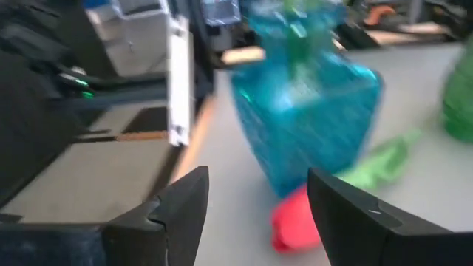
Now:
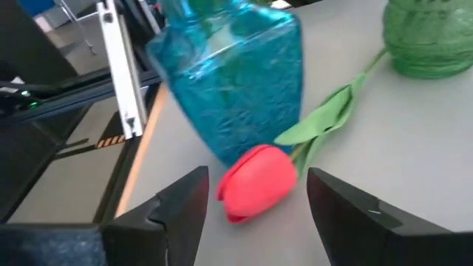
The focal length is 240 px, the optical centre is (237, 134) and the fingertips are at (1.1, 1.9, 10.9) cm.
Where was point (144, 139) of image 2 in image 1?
[191, 149]
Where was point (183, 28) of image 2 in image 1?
[268, 67]
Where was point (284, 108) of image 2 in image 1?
[343, 152]
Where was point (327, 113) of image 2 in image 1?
[380, 163]
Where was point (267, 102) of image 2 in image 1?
[331, 145]
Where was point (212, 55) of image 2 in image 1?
[294, 98]
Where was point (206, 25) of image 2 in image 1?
[291, 69]
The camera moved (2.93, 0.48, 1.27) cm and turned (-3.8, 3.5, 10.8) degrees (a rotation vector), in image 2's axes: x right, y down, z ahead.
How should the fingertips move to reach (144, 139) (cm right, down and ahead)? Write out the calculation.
In image 1: (191, 149)
Lens distortion: small
Without the rotation = (191, 149) rotated by (3.8, -3.5, -10.8) degrees = (178, 143)
Parallax in x = 178 - 144 = 34 px
Pixels from centre = 178 - 237 = -59 px
Depth = (focal length * move right - pixels from centre * move ahead) / parallax = (240 * 2.93 - (-59) * 1.27) / 34 = (703.2 - (-74.93)) / 34 = 778.13 / 34 = 22.9 cm
Right of the camera = (x - centre x) * depth / focal length = (144 - 237) * 22.9 / 240 = -8.9 cm
Down from the camera = (y - centre y) * depth / focal length = (139 - 134) * 22.9 / 240 = 0.5 cm
Offset = (right, down, depth) - fingertips = (-8.9, 0.5, 22.9) - (1.1, 1.9, 10.9) = (-10.0, -1.4, 12.0) cm
Is that point where the fingertips would close? no
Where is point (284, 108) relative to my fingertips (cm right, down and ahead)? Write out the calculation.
In image 1: (343, 152)
Lens distortion: small
Without the rotation = (343, 152) rotated by (3.8, -3.5, -10.8) degrees = (326, 118)
Parallax in x = 326 - 284 = 42 px
Pixels from centre = 326 - 237 = 89 px
Depth = (focal length * move right - pixels from centre * move ahead) / parallax = (240 * 2.93 - 89 * 1.27) / 42 = (703.2 - 113.03) / 42 = 590.17 / 42 = 14.1 cm
Right of the camera = (x - centre x) * depth / focal length = (284 - 237) * 14.1 / 240 = 2.8 cm
Down from the camera = (y - centre y) * depth / focal length = (108 - 134) * 14.1 / 240 = -1.5 cm
Offset = (right, down, depth) - fingertips = (2.8, -1.5, 14.1) - (1.1, 1.9, 10.9) = (1.7, -3.4, 3.2) cm
Is that point where the fingertips would close? no
